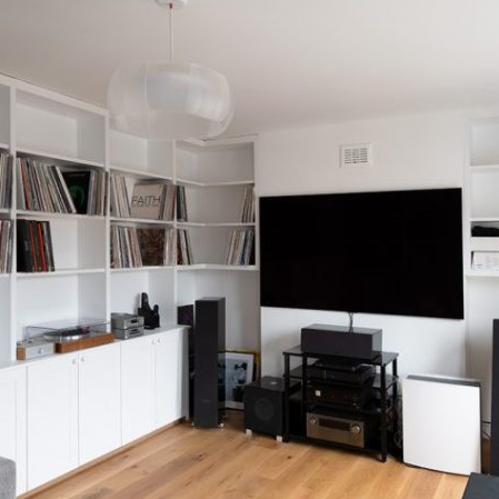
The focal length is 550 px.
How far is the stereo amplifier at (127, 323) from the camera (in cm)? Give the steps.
Edges: (110, 322), (144, 322)
True span ≈ 23.4 cm
Apparent span = 144 − 110 = 34 px
Distance from the camera = focal length × true span / apparent span = 550 × 23.4 / 34 = 378.5 cm
